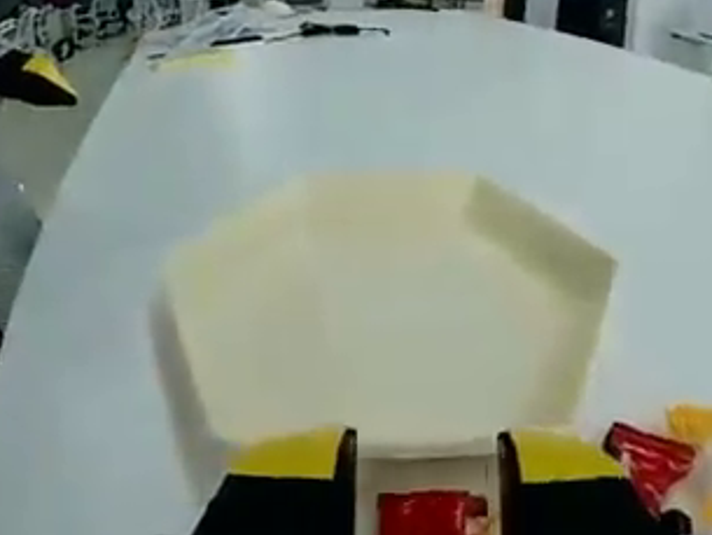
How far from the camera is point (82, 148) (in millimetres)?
468

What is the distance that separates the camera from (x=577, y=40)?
111.1 centimetres

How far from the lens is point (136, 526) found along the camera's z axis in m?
0.15

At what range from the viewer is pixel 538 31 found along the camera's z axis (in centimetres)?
121.7

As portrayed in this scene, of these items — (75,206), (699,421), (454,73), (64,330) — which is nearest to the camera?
(699,421)

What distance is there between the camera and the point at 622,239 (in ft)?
0.96

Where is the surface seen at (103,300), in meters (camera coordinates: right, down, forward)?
(-0.146, 0.022, 0.258)

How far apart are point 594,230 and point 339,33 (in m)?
0.93

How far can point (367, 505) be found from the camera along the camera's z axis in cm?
15.7

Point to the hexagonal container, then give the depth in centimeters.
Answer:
(388, 300), 24.7 centimeters

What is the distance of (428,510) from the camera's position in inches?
5.70

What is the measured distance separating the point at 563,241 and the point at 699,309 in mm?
92

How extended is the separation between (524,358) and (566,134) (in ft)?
1.16

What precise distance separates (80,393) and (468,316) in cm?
19.0

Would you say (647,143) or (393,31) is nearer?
(647,143)

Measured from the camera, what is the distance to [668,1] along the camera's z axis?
7.055ft

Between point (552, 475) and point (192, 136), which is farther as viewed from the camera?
point (192, 136)

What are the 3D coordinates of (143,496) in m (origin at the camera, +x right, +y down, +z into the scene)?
(-0.082, 0.087, 0.160)
